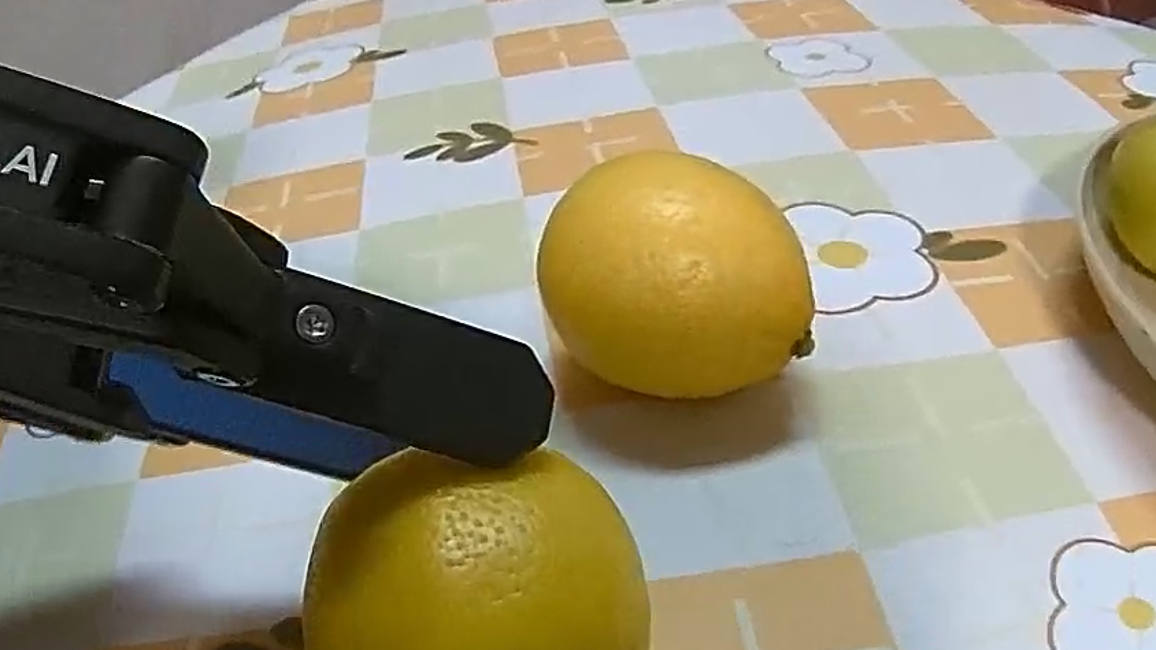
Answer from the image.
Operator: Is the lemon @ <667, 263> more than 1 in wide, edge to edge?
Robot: Yes.
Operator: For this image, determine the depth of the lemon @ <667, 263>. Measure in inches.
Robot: The lemon @ <667, 263> sits 8.0 in from the camera.
